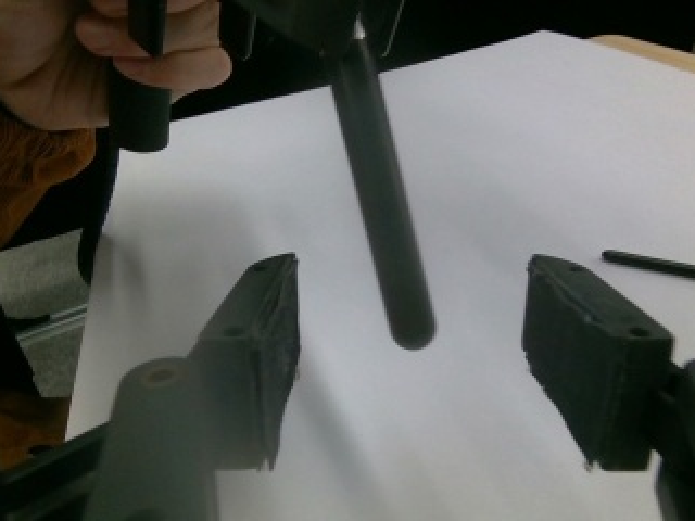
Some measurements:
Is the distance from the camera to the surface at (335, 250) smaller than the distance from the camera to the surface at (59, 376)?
yes

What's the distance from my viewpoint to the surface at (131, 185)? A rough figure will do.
15 inches

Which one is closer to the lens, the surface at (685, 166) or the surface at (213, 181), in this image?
the surface at (685, 166)

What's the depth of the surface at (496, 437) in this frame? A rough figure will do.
7 inches

